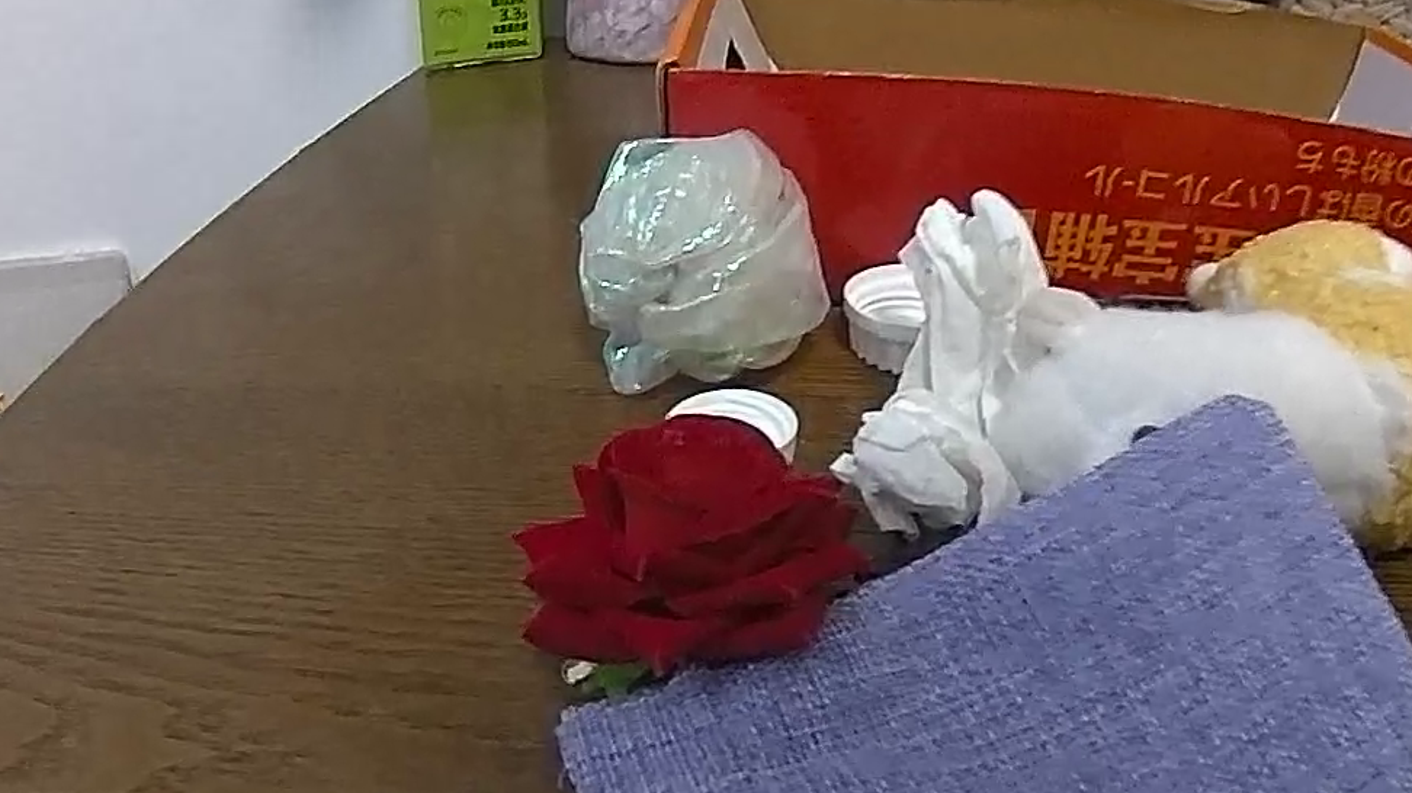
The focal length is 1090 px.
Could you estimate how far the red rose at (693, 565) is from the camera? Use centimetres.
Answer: 17.9
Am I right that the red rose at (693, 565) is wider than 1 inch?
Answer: Yes
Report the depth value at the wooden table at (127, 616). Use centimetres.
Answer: 20.4
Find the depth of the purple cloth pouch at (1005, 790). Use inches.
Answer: 6.8
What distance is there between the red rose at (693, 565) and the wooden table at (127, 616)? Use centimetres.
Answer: 13.8
